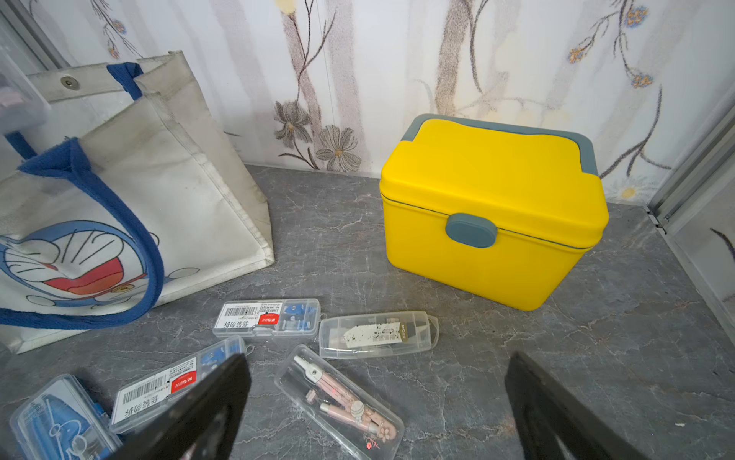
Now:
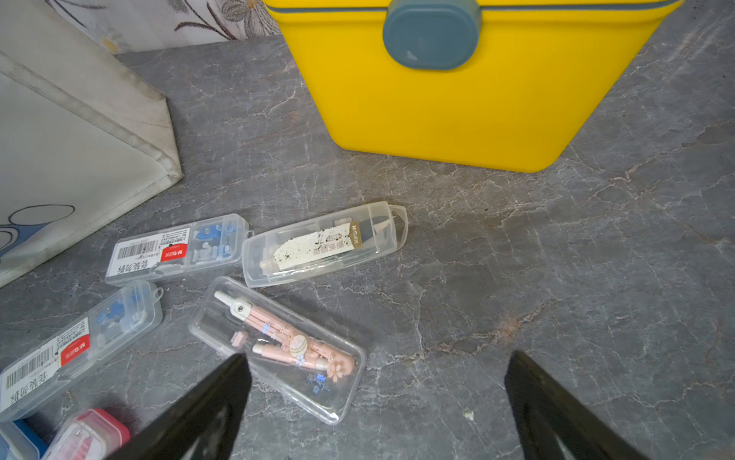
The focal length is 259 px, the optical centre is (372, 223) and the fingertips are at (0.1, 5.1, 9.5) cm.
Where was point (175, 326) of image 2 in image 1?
[256, 378]
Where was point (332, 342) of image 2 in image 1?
[381, 411]
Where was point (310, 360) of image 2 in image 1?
[364, 423]
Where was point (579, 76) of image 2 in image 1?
[548, 266]
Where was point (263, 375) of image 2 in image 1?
[328, 429]
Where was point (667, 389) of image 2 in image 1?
out of view
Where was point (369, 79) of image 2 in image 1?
[429, 239]
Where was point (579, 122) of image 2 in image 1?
[551, 288]
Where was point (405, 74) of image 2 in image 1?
[453, 242]
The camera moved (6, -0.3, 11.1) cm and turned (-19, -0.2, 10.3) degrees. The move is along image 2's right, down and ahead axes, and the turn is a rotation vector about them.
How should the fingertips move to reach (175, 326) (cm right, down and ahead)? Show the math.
In image 1: (256, 378)
Lens distortion: small
With the camera's turn undone = (256, 378) rotated by (19, 0.2, -10.3) degrees = (291, 293)
Parallax in x = 291 - 175 = 116 px
Pixels from centre = 291 - 372 = -81 px
Depth = (focal length × move right - pixels from centre × move ahead) / parallax = (259 × 6 - (-81) × 11.1) / 116 = (1554 - (-899.1)) / 116 = 2453.1 / 116 = 21.1 cm
Right of the camera ≈ -16.1 cm
Down from the camera ≈ 7.9 cm
From the fingertips = (right, down, depth) - fingertips = (-16.1, 7.9, 21.1) - (0.1, 5.1, 9.5) = (-16.2, 2.8, 11.6) cm
If I closed now, would that point be between the fingertips? no
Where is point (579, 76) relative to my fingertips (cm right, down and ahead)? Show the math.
In image 1: (548, 266)
Lens distortion: small, but non-square pixels can throw off triangulation
Depth ≈ 13.7 cm
Right of the camera ≈ 11.0 cm
Down from the camera ≈ -7.3 cm
From the fingertips = (right, down, depth) - fingertips = (11.0, -7.3, 13.7) - (0.1, 5.1, 9.5) = (10.9, -12.4, 4.2) cm
If I closed now, would that point be between the fingertips? no
